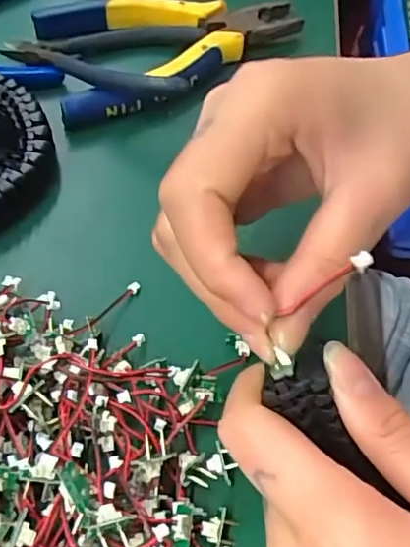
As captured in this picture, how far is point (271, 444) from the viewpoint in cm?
17.2

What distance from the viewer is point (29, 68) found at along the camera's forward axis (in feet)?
1.071

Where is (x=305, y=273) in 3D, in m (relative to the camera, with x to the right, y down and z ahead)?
(0.030, 0.000, 0.177)

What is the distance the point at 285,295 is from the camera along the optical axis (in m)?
0.178

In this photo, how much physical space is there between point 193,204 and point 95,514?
11.0 centimetres

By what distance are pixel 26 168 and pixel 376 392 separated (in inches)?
7.42

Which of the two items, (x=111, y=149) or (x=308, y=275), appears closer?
(x=308, y=275)

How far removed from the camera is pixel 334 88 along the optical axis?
17.7cm

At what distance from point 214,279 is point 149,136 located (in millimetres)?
188

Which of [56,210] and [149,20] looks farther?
[149,20]

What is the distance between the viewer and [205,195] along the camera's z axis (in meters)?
0.159

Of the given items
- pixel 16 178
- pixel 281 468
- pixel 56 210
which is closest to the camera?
pixel 281 468

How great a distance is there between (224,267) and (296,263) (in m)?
0.029

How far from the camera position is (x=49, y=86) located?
33.1 cm

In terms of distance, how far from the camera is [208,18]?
34.6 centimetres

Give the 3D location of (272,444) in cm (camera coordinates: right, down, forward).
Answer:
(2.0, 5.0, 17.2)

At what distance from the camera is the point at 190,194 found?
159 millimetres

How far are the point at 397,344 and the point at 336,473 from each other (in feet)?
0.903

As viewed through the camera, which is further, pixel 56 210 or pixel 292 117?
pixel 56 210

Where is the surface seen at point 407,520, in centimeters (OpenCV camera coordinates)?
(5.5, 6.7, 16.1)

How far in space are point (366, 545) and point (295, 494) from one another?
0.070 feet

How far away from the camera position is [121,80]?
29.7 cm

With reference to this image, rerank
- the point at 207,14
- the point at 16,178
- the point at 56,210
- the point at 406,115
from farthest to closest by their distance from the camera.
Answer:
the point at 207,14, the point at 56,210, the point at 16,178, the point at 406,115
